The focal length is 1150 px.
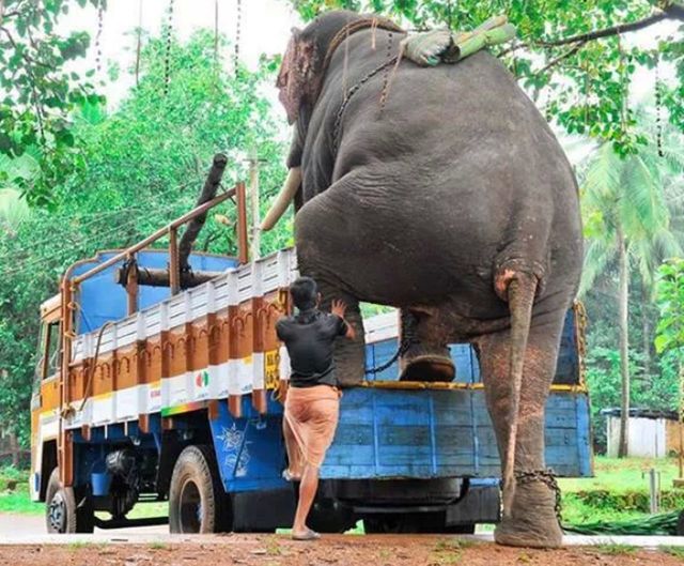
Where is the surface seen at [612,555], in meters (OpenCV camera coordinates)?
(1.43, 1.44, 6.07)

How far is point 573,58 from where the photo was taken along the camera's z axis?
38.2 ft

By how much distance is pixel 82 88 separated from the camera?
873 cm

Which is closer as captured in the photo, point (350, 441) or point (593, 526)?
point (350, 441)

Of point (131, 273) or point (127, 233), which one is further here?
point (127, 233)

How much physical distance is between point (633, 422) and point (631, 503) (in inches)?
500

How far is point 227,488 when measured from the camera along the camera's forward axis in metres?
7.54

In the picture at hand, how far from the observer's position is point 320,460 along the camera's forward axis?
20.7 ft

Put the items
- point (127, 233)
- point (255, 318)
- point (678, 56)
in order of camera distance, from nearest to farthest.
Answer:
1. point (255, 318)
2. point (678, 56)
3. point (127, 233)

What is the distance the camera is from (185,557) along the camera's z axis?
223 inches

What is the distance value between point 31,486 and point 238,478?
19.0 feet

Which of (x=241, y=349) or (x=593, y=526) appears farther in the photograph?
(x=593, y=526)

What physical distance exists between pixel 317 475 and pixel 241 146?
55.8 ft

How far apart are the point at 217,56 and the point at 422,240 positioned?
2195mm

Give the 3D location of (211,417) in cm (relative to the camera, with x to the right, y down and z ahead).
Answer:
(-90, 93, 791)

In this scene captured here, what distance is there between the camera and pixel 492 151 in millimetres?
6211

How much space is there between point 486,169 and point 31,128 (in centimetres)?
420

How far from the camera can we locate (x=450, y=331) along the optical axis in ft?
21.4

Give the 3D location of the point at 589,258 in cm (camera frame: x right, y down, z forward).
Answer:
(723, -72, 3362)

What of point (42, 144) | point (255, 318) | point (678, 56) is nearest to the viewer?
point (255, 318)

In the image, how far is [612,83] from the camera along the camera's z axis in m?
11.3

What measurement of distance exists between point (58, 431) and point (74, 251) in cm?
1299

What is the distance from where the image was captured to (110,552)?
5961mm
